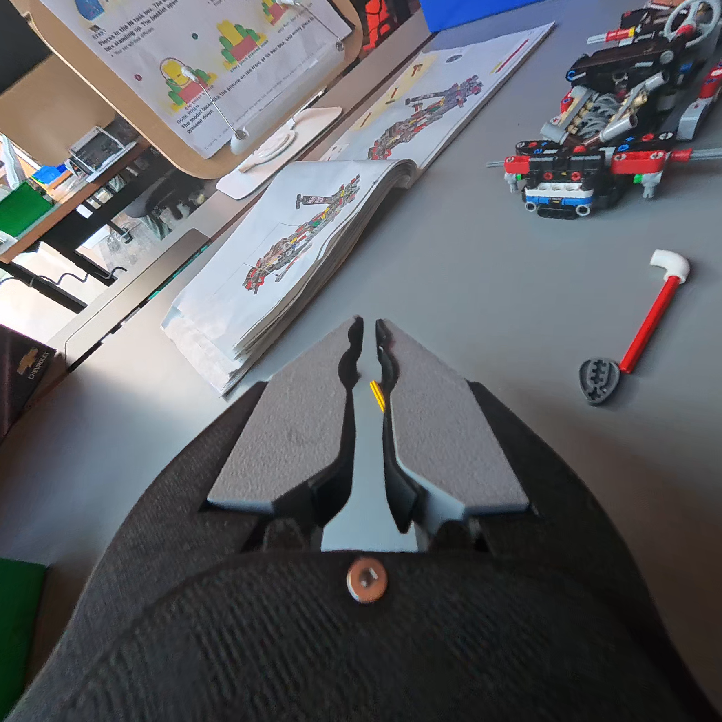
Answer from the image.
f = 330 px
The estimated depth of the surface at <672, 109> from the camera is 0.20 m.
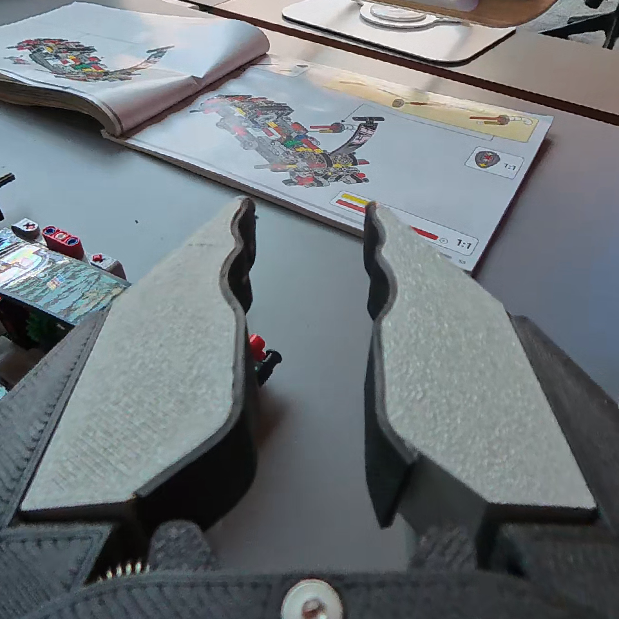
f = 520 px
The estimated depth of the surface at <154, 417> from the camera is 0.08 m.
